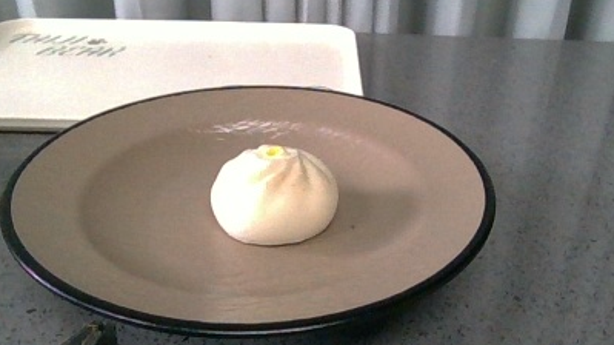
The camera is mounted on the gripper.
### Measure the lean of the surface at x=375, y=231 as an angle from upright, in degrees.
72 degrees

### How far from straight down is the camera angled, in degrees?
62 degrees

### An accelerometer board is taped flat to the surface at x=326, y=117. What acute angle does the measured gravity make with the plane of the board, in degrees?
57 degrees

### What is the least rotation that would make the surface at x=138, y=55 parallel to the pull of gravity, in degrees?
89 degrees

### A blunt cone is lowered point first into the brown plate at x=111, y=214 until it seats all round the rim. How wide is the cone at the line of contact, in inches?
8 in

